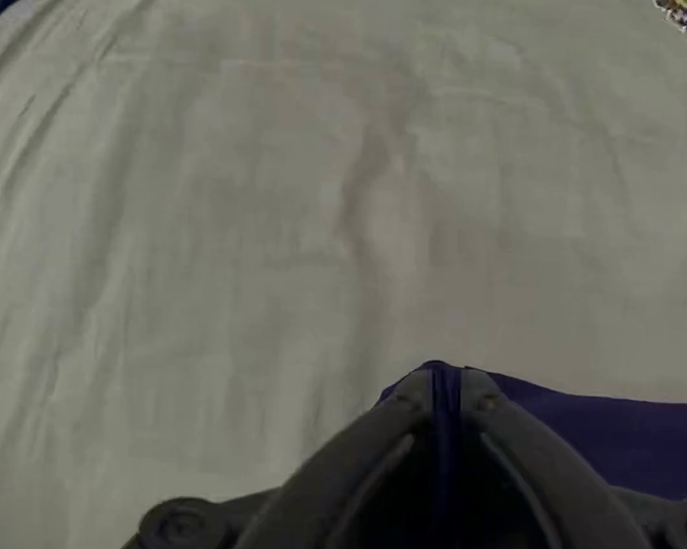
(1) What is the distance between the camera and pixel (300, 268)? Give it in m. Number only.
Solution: 0.156
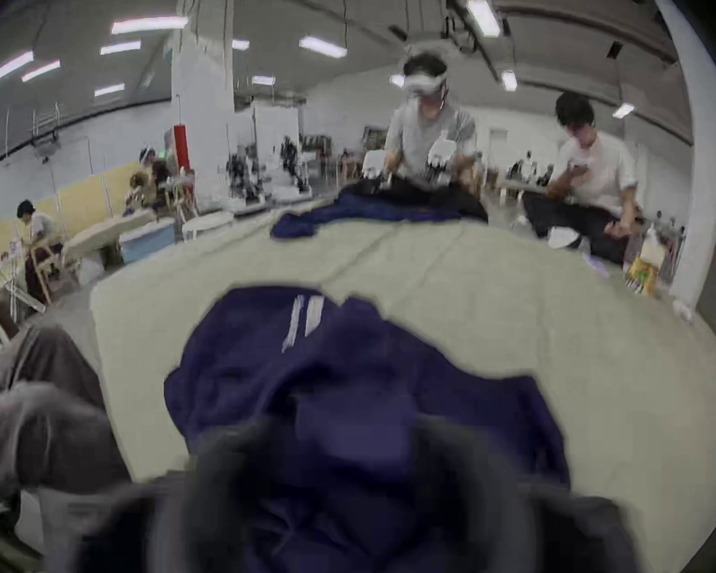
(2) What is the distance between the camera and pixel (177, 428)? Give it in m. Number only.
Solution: 0.185
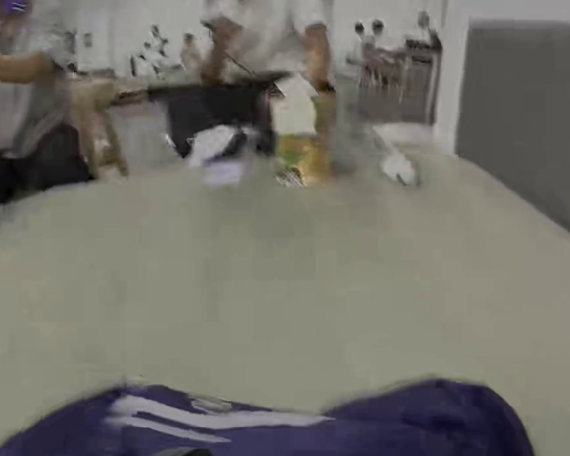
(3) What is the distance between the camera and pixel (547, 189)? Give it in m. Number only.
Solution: 0.584
